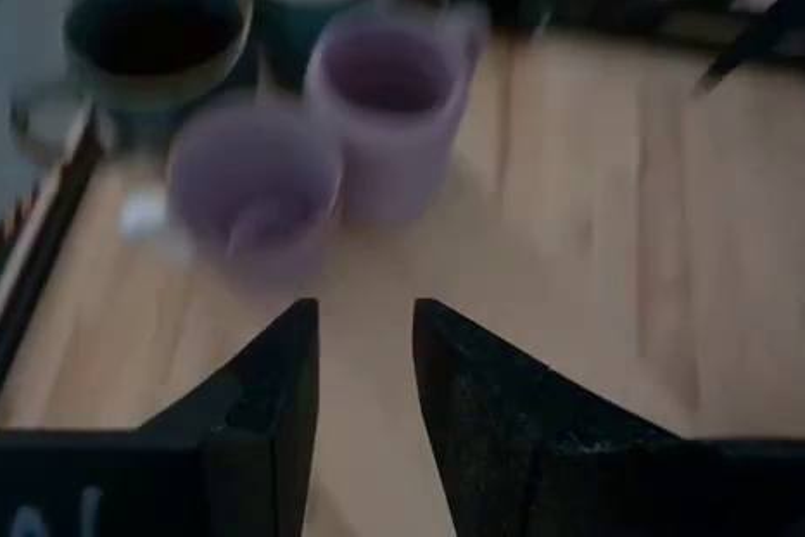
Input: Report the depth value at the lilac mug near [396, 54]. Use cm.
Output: about 31.1 cm
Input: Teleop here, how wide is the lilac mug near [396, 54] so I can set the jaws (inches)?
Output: about 3.1 in
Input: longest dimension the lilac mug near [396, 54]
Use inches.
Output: about 5.1 in
